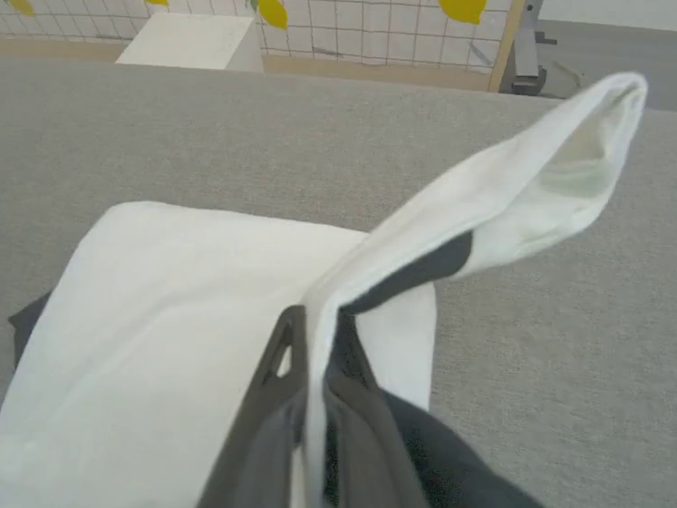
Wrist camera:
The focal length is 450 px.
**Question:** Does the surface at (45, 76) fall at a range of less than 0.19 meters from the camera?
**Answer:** No

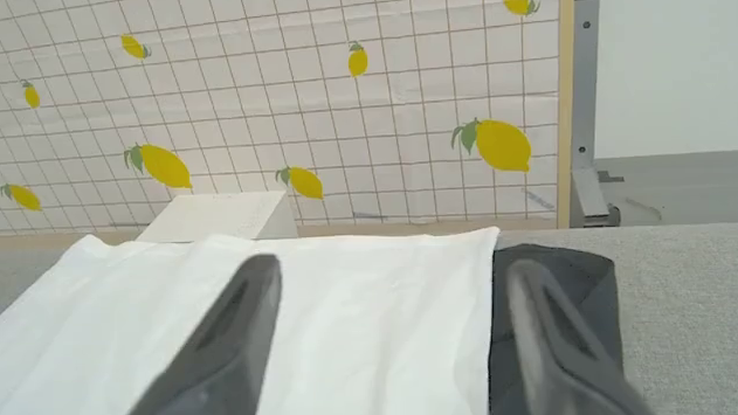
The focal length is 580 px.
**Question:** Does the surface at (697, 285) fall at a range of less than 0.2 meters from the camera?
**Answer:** No

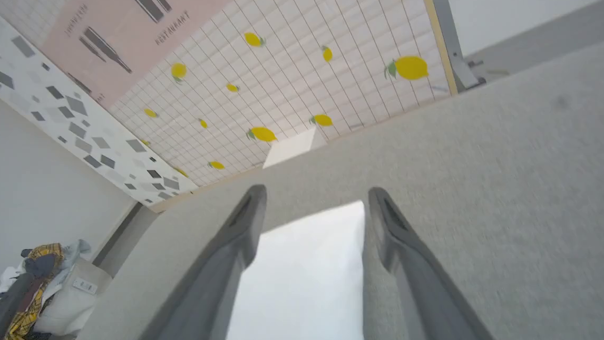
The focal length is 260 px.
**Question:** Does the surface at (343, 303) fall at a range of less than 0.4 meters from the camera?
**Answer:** Yes

